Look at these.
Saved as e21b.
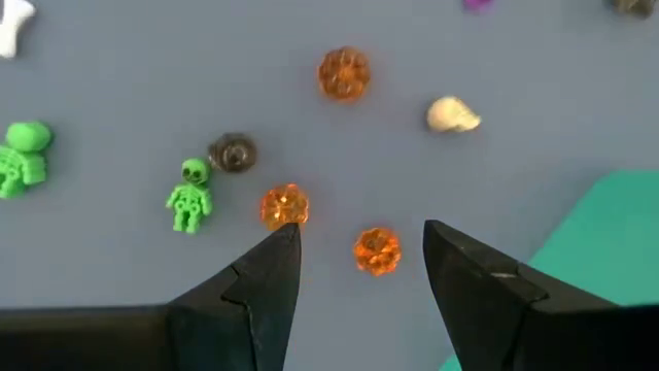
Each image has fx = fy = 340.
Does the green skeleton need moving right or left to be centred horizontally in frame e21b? right
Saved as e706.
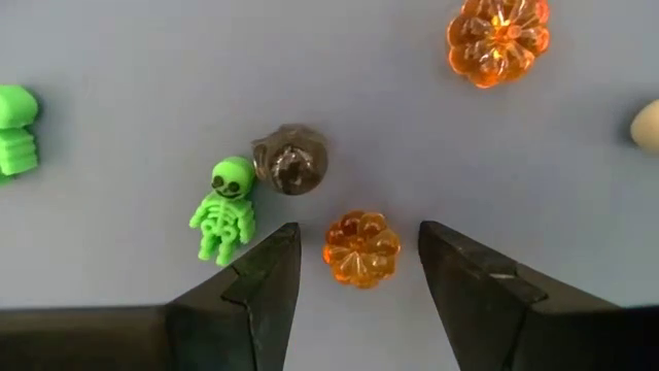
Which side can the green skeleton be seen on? left
